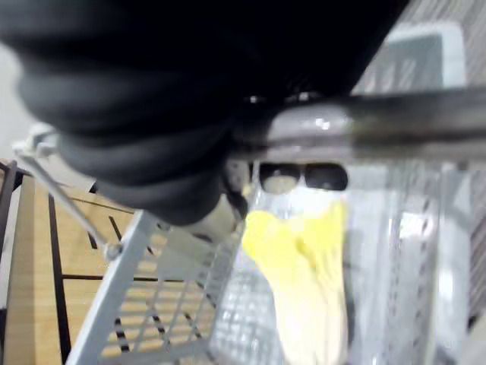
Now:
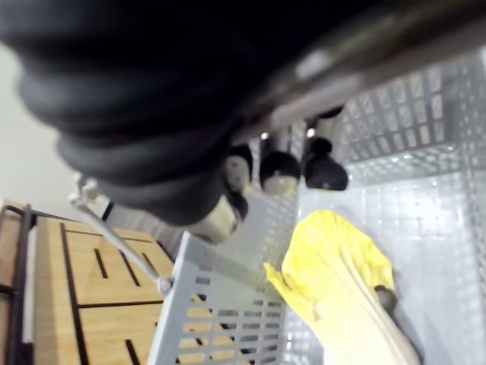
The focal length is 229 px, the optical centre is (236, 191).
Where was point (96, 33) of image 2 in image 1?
on the gripper
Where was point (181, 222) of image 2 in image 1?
on the gripper
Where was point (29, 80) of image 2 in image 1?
on the gripper
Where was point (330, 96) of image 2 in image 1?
moved
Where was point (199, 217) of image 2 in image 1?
on the gripper
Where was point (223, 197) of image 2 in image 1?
on the gripper
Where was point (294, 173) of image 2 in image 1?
on the gripper
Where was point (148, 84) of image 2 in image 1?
on the gripper
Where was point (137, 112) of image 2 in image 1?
on the gripper
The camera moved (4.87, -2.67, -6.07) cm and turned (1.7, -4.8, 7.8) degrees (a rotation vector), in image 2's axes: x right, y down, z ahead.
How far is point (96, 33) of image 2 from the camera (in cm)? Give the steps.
Match in image 1: it moves with the camera, so can't triangulate
Depth ≈ 3.7 cm
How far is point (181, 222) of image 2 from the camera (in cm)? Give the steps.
Match in image 1: it moves with the camera, so can't triangulate
Depth ≈ 8.0 cm
